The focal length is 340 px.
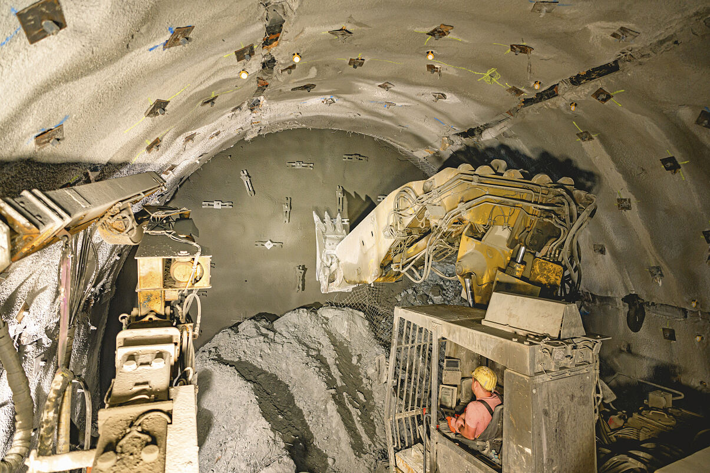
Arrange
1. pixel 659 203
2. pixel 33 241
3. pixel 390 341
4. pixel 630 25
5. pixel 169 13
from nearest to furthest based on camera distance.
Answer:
pixel 33 241 < pixel 169 13 < pixel 630 25 < pixel 659 203 < pixel 390 341

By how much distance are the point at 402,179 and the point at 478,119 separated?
9.97 feet

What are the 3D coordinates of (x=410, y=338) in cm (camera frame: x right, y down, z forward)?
(78, 142, 466)

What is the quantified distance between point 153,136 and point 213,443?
4.14 meters

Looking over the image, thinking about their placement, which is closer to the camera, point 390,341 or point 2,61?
point 2,61

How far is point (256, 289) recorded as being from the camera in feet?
23.8

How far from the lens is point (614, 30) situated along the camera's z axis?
3.03 metres

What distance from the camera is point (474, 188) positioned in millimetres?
3846

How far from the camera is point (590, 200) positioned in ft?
13.2

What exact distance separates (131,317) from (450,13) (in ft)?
13.6

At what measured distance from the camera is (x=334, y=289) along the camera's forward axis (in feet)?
23.5

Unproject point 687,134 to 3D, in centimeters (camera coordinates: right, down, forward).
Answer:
(336, -104, 340)

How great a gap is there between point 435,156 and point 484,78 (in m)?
3.54

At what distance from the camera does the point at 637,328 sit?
477 cm

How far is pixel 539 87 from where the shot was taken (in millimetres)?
4062

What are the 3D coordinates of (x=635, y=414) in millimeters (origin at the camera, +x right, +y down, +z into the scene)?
(3690, 2341, 4422)

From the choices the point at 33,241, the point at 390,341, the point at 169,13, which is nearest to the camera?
the point at 33,241

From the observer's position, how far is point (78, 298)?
3344 millimetres

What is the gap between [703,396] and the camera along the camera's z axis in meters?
4.07

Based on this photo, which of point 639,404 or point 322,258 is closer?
point 639,404

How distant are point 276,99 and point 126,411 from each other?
452 centimetres

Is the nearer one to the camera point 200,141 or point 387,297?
point 200,141

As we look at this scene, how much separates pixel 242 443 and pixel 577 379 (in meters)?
4.23
